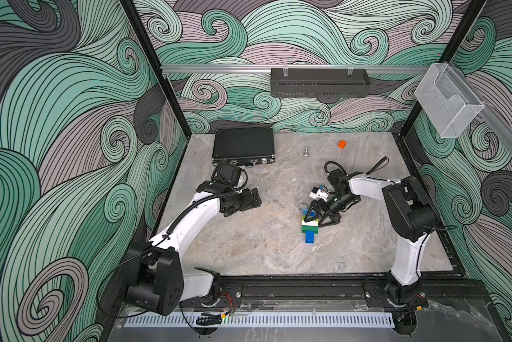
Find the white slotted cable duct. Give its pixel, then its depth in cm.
(373, 319), 71.1 cm
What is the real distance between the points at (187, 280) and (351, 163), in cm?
84.9
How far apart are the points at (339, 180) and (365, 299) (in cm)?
39.6
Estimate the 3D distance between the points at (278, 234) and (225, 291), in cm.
26.1
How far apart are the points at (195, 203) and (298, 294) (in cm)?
49.9
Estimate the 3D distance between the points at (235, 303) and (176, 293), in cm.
36.8
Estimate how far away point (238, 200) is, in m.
0.72
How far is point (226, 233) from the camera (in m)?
0.89
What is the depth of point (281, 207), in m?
0.96
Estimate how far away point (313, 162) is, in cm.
112.0
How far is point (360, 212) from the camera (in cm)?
94.9
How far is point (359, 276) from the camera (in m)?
0.81
